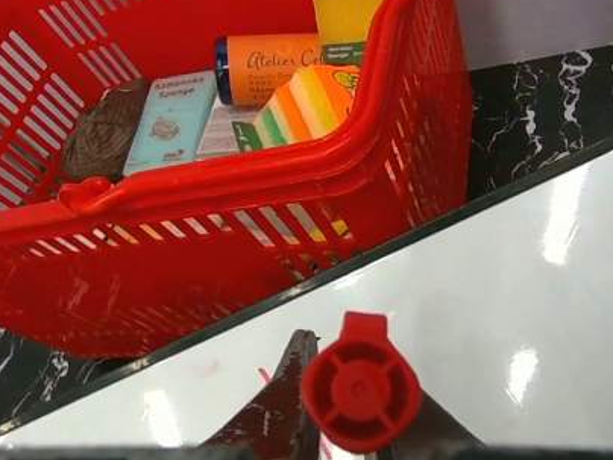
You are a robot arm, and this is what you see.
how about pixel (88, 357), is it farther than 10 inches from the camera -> yes
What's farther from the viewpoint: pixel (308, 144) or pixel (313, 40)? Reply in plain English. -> Of pixel (308, 144) and pixel (313, 40), the one sitting further away is pixel (313, 40).
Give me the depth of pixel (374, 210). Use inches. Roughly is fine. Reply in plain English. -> Along the camera's viewing axis, pixel (374, 210) is 11 inches out.
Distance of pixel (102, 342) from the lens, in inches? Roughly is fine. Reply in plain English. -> In this image, the depth of pixel (102, 342) is roughly 20 inches.
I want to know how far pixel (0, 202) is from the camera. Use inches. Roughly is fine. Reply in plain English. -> The camera's distance to pixel (0, 202) comes out to 22 inches.
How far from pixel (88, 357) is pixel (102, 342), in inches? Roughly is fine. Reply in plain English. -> The actual distance between pixel (102, 342) and pixel (88, 357) is close to 3 inches.
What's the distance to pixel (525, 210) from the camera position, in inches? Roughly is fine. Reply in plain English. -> Along the camera's viewing axis, pixel (525, 210) is 9 inches out.
